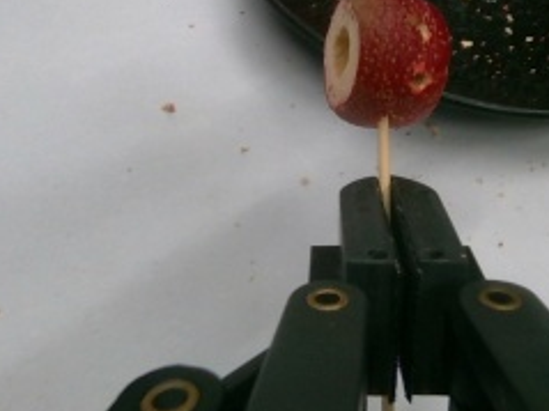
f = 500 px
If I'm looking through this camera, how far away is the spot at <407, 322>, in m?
0.078 metres.
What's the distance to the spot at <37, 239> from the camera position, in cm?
Looks like 14.8 centimetres.
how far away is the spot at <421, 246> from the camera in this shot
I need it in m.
About 0.077 metres.
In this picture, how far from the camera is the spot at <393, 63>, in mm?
Maybe 77 millimetres.
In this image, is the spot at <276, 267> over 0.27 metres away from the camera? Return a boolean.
False
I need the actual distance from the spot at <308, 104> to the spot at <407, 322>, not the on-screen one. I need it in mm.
That's roughly 122 millimetres.
